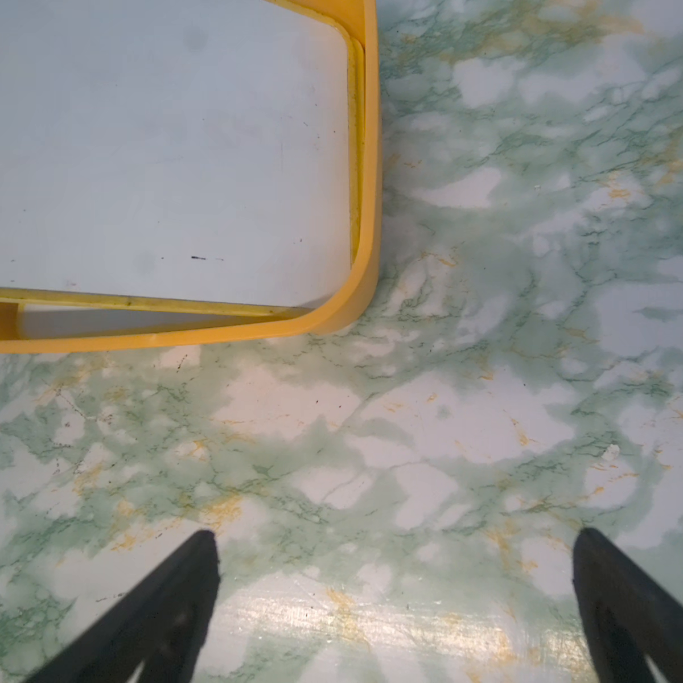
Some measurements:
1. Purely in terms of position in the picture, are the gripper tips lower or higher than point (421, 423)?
Lower
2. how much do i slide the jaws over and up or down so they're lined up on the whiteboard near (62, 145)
Left 15.9cm / up 8.2cm
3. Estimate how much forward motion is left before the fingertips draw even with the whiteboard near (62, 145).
14.3cm
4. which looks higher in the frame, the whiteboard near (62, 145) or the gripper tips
The whiteboard near (62, 145)
